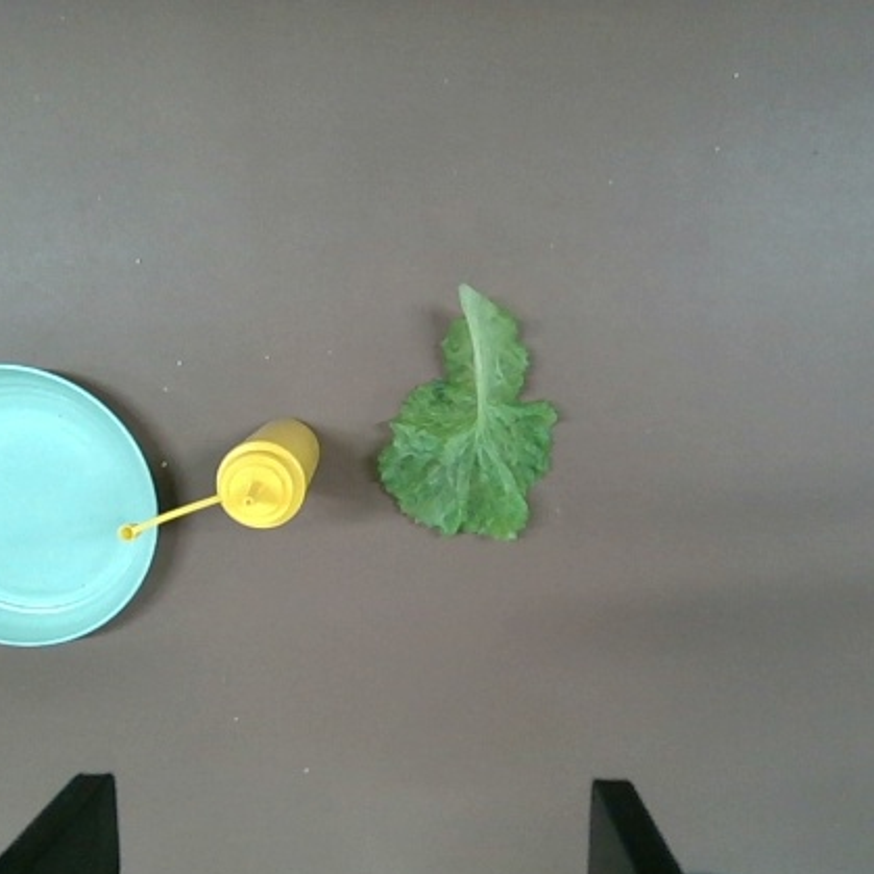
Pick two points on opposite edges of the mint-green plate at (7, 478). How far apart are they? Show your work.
True span ≈ 19.7 cm
Opposite edges: (12, 366), (12, 643)
Span in pixels = 643 - 366 = 277 px
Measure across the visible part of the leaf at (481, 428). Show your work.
True span ≈ 13.7 cm
Opposite edges: (431, 525), (523, 348)
Span in pixels = sqrt((523 - 431)^2 + (525 - 348)^2) = 199 px
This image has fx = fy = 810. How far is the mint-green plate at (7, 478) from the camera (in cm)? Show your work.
Distance from the camera = focal length * true span / span in pixels = 810 * 19.7 / 277 = 57.6 cm
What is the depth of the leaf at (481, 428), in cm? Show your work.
Distance from the camera = focal length * true span / span in pixels = 810 * 13.7 / 199 = 55.8 cm
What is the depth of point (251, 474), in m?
0.42
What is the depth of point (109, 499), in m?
0.57
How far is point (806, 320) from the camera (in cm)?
55.0
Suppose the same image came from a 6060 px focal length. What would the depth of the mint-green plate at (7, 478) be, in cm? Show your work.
Distance from the camera = focal length * true span / span in pixels = 6060 * 19.7 / 277 = 431.0 cm
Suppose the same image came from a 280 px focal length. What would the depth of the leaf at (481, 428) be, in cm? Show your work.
Distance from the camera = focal length * true span / span in pixels = 280 * 13.7 / 199 = 19.3 cm
